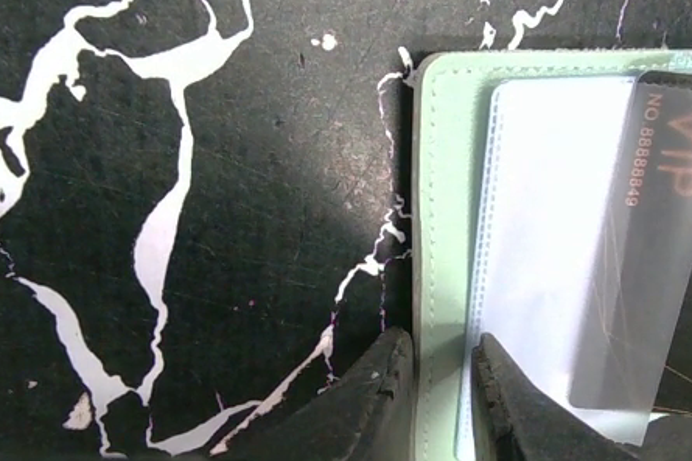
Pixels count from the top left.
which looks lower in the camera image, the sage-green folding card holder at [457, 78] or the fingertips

the fingertips

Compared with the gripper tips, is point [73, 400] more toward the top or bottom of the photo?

bottom

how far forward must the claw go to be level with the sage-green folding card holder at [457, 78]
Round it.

0.03 metres

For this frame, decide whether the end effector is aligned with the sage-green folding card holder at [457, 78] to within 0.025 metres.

nope

